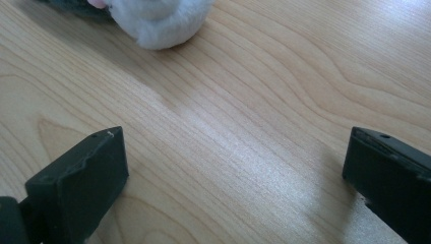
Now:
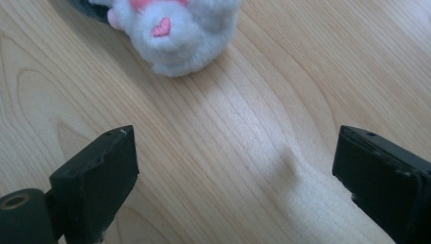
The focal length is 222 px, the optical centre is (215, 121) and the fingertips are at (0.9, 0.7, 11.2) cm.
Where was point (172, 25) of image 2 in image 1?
out of view
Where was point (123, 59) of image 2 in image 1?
[107, 50]
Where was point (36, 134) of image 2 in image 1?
[11, 135]
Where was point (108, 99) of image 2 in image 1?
[94, 87]
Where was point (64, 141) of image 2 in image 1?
[46, 137]
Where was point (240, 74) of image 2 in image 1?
[229, 43]
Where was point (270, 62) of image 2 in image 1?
[256, 28]
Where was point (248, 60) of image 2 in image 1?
[234, 30]
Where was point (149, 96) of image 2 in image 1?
[138, 77]
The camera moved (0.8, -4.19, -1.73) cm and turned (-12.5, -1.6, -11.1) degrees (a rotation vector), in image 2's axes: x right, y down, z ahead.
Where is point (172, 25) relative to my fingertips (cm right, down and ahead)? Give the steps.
In image 1: out of view, so can't triangulate
Estimated depth ≈ 9.1 cm
Right of the camera = (x - centre x) × depth / focal length = (172 - 215) × 9.1 / 222 = -1.8 cm
Down from the camera = (y - centre y) × depth / focal length = (25 - 121) × 9.1 / 222 = -3.9 cm
From the fingertips = (right, down, depth) - fingertips = (-1.8, -3.9, 9.1) - (0.9, 0.7, 11.2) = (-2.7, -4.6, -2.1) cm
Is that point where the fingertips would close? no
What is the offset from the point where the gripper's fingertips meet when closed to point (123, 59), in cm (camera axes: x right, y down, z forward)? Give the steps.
In image 1: (107, 50)
Lens distortion: small
With the camera's turn undone = (107, 50) rotated by (12.5, 1.6, 11.1) degrees = (125, -29)
Parallax in y = -29 - 59 = -88 px
Pixels from centre = -29 - 121 = -150 px
Depth = (focal length × move down - pixels from centre × move ahead) / parallax = (222 × (-4.19) - (-150) × (-1.73)) / (-88) = (-930.18 - 259.5) / (-88) = -1189.68 / (-88) = 13.5 cm
Right of the camera = (x - centre x) × depth / focal length = (123 - 215) × 13.5 / 222 = -5.6 cm
Down from the camera = (y - centre y) × depth / focal length = (59 - 121) × 13.5 / 222 = -3.8 cm
From the fingertips = (right, down, depth) - fingertips = (-5.6, -3.8, 13.5) - (0.9, 0.7, 11.2) = (-6.5, -4.5, 2.3) cm
Is that point where the fingertips would close? no
